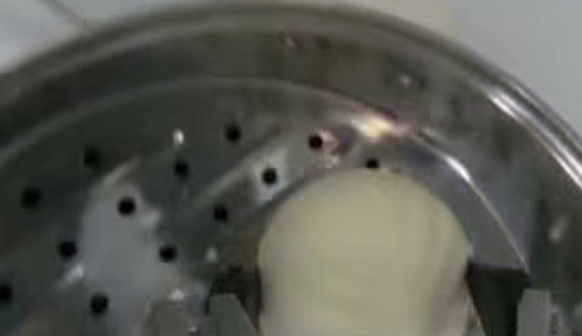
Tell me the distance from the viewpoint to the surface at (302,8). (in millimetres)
It's about 203 mm away.
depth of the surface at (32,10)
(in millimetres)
Looks like 395 mm.
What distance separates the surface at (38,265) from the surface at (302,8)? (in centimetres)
About 12.8 cm, straight-line.
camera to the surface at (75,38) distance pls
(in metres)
Its depth is about 0.183 m.
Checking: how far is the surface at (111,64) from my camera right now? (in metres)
The surface at (111,64) sits about 0.232 m away.
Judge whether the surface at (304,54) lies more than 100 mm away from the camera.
yes
